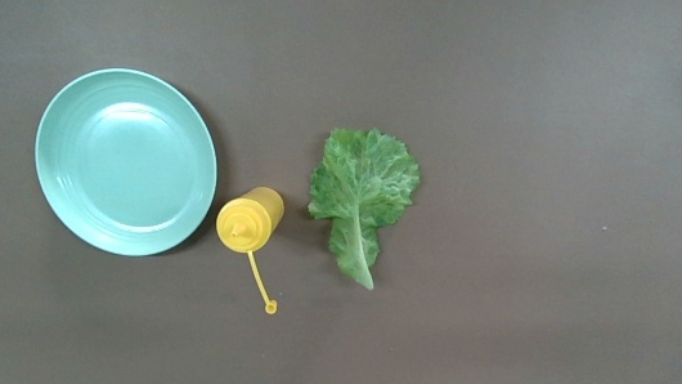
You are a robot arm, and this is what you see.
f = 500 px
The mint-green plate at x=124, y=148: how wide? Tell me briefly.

Around 19.5 cm across.

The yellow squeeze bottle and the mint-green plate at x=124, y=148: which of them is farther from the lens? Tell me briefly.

The mint-green plate is further.

